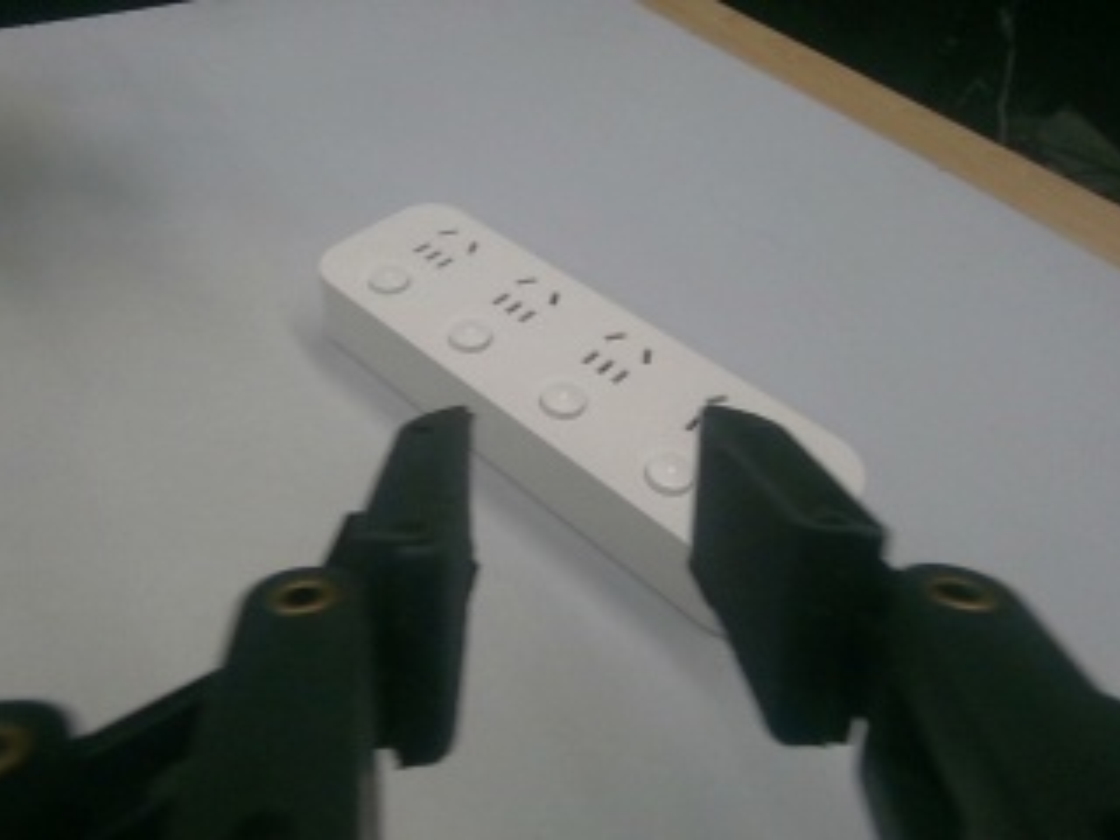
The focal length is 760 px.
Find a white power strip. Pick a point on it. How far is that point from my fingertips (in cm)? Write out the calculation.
Where the fingertips would meet: pixel (563, 464), depth ≈ 11.2 cm
White power strip: pixel (474, 327), depth ≈ 26.3 cm
Forward = object depth - fingertip depth = 26.3 - 11.2 = 15.1 cm
Right of the fingertips ≈ -1.9 cm
Down from the fingertips ≈ -3.8 cm
Total distance = √(forward² + right² + down²) = √(15.1² + (-1.9)² + (-3.8)²) = 15.7 cm
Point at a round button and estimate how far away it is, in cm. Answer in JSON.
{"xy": [561, 397], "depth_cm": 24.4}
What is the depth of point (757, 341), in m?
0.315
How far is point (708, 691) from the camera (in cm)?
21.5
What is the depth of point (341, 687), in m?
0.059
